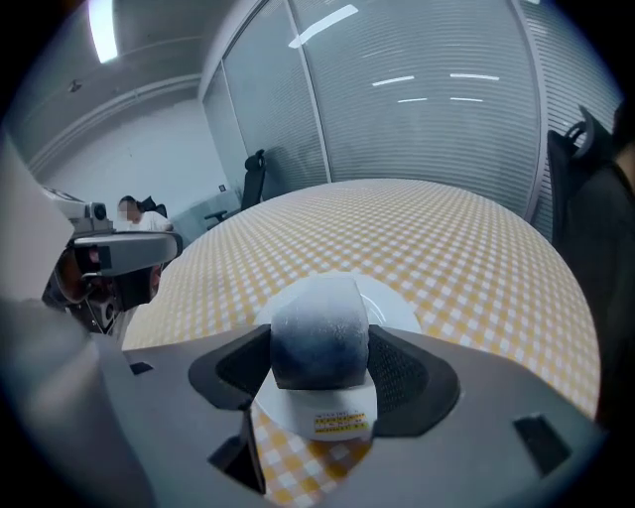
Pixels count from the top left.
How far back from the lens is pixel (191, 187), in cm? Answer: 176.7
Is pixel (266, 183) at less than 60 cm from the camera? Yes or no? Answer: No.
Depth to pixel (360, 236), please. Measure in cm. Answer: 25.3
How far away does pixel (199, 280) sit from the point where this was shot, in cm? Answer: 24.2
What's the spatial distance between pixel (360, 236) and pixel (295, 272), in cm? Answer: 12.7
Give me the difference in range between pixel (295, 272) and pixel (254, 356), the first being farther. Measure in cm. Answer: 14.4
